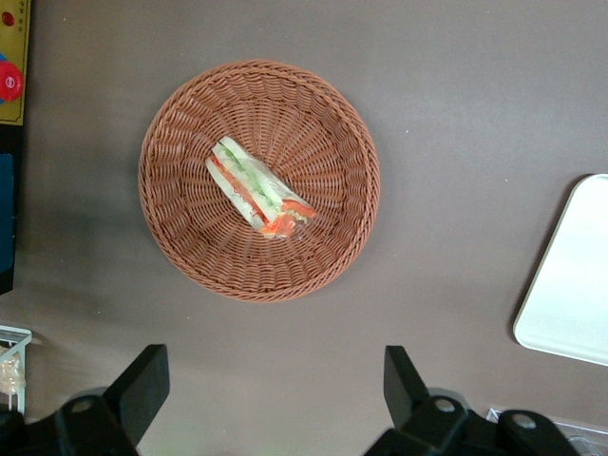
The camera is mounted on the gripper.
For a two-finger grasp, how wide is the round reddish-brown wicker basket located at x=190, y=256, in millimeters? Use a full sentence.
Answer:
The breadth of the round reddish-brown wicker basket located at x=190, y=256 is about 290 millimeters.
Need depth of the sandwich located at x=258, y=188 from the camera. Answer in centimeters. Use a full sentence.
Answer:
The sandwich located at x=258, y=188 appears at a camera distance of 40.2 centimeters.
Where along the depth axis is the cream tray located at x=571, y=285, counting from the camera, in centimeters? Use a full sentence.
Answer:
The depth of the cream tray located at x=571, y=285 is 52.7 centimeters.
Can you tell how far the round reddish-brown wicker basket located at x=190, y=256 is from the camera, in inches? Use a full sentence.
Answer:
The estimated depth of the round reddish-brown wicker basket located at x=190, y=256 from the camera is 19.0 inches.
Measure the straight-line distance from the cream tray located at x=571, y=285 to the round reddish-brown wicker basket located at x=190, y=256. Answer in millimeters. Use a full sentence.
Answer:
Taking depth into account, the cream tray located at x=571, y=285 and the round reddish-brown wicker basket located at x=190, y=256 are 537 millimeters apart.
